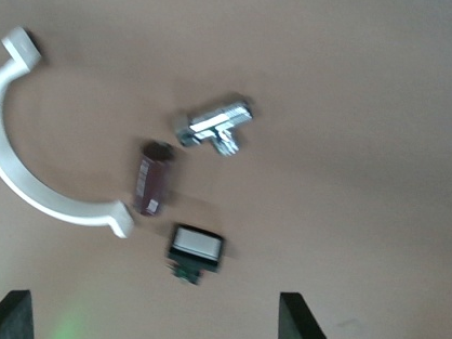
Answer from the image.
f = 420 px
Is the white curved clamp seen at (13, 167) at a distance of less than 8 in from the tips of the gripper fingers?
No
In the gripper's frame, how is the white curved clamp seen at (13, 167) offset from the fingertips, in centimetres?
It's 14.8 cm left, 3.2 cm up and 23.2 cm forward in the gripper's frame.
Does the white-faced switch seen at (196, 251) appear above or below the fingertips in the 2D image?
The white-faced switch seen at (196, 251) appears above the fingertips in the 2D image.
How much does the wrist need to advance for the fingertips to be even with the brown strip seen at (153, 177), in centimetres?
18.6 cm.
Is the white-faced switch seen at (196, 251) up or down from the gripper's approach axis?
In the gripper frame, pointing straight at the white-faced switch seen at (196, 251) requires the gripper to move down.
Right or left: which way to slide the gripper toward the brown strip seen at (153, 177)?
Left, as far as I can tell.
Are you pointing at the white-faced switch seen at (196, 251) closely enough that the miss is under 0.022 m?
No
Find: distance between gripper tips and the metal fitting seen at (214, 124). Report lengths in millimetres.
That's about 180 mm.
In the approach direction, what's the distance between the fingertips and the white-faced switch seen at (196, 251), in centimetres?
Close to 21.4 cm.
